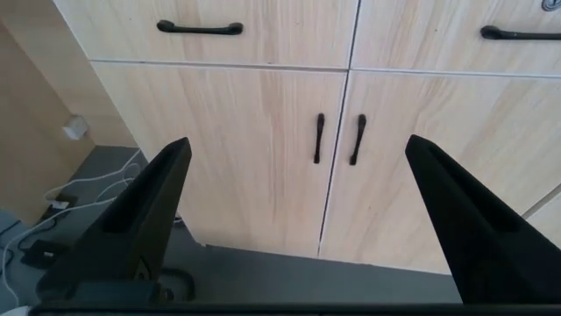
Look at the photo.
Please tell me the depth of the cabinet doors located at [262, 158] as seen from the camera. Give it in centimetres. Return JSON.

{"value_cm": 65.0}

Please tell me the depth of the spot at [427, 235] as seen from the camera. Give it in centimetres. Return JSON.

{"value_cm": 83.7}

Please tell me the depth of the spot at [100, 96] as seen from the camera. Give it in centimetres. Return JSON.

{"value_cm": 125.9}

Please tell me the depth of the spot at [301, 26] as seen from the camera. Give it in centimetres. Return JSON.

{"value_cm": 41.1}

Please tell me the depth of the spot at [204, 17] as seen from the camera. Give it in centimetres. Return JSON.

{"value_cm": 41.6}

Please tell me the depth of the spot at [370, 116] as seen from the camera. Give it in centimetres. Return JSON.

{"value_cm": 52.2}

